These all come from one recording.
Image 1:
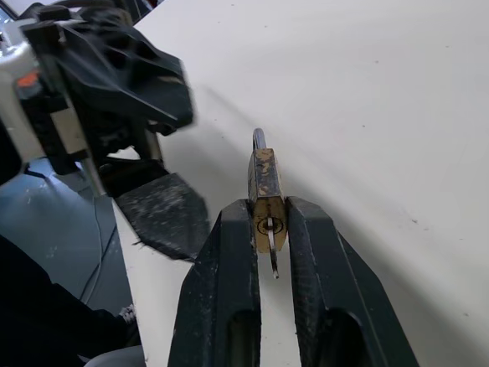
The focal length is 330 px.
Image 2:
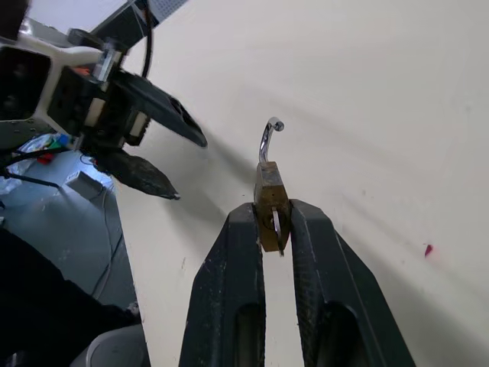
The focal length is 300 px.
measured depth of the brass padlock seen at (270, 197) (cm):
9.5
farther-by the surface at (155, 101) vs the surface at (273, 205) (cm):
7.5
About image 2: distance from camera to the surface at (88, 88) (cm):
16.9
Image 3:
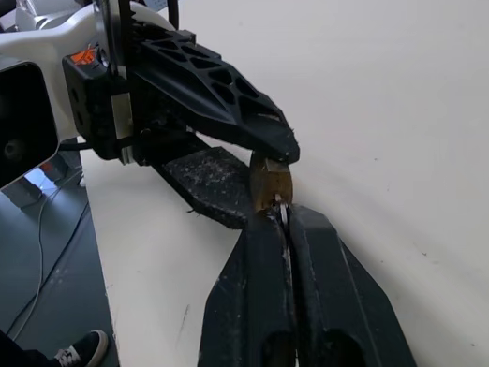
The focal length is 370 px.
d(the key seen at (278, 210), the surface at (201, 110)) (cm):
3.7
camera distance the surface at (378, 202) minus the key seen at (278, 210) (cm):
11.6
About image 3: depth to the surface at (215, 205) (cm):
13.0
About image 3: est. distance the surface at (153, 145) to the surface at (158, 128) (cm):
0.8
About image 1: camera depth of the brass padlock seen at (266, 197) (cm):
9.5
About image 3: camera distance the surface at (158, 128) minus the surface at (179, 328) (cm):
-4.0
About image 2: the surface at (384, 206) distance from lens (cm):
15.3
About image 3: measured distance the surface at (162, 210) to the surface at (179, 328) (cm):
9.4
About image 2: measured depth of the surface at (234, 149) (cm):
23.8
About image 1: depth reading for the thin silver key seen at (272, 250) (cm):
9.6
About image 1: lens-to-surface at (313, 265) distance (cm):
6.7
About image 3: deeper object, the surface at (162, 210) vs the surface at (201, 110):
surface at (162, 210)
